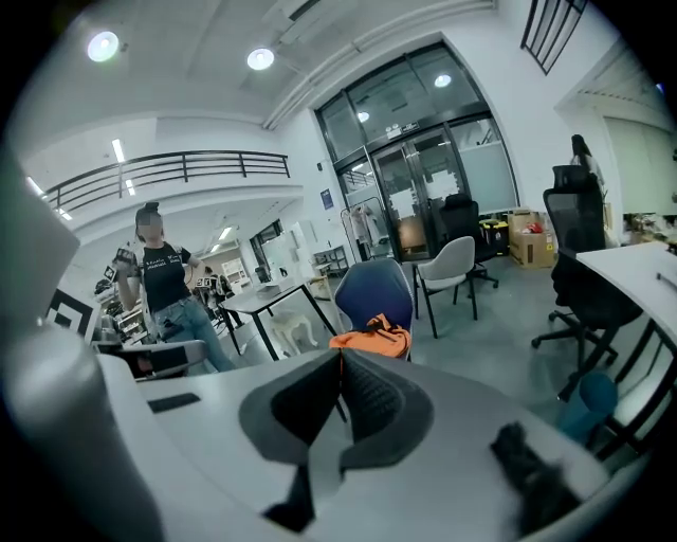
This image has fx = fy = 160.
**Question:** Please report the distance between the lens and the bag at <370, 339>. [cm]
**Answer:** 76.2 centimetres

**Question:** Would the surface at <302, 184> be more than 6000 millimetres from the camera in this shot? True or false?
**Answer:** false

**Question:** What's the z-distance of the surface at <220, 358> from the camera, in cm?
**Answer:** 88.3 centimetres

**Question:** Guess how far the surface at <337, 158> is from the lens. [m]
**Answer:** 3.577 metres

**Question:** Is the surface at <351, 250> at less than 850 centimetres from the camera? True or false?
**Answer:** true

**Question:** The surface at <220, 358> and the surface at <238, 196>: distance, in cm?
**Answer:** 314.0 centimetres

